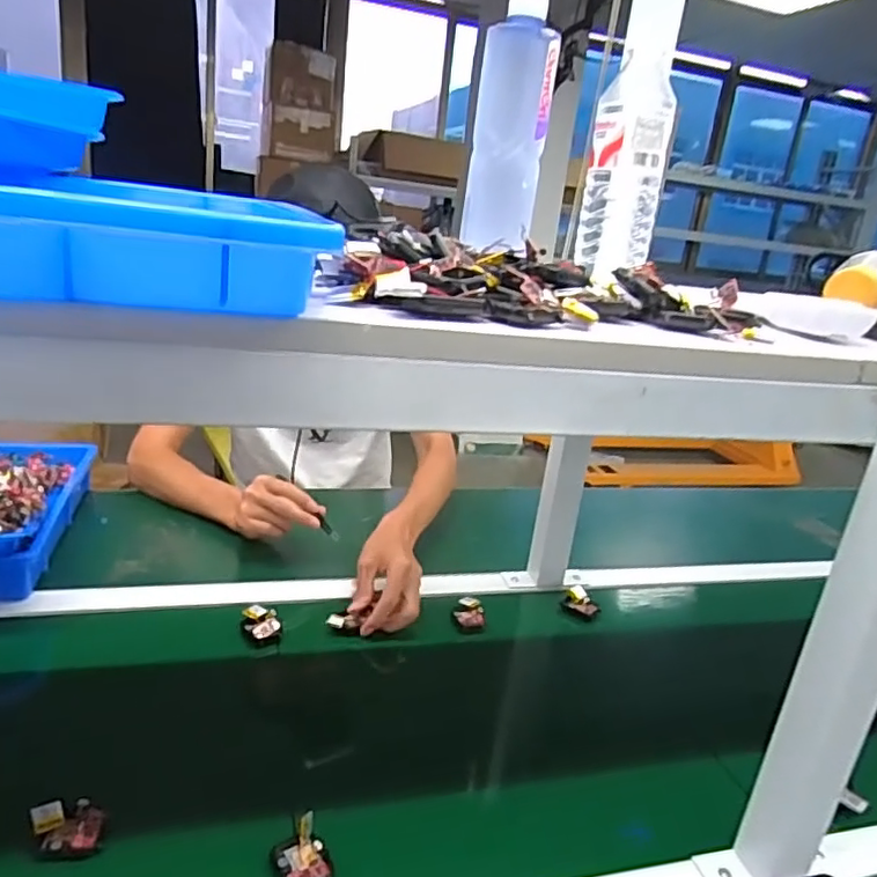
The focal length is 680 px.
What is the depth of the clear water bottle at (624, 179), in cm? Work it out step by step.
Opposite edges: (646, 59), (603, 276)
Real span: about 20.6 cm
Span in the image = sqrt((646 - 603)^2 + (276 - 59)^2) = 221 px
Depth = focal length * real span / span in the image = 680 * 20.6 / 221 = 63.4 cm
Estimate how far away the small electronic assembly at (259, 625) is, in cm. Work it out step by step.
Opposite edges: (240, 625), (283, 625)
Real span: about 4.8 cm
Span in the image = 283 - 240 = 43 px
Depth = focal length * real span / span in the image = 680 * 4.8 / 43 = 75.9 cm
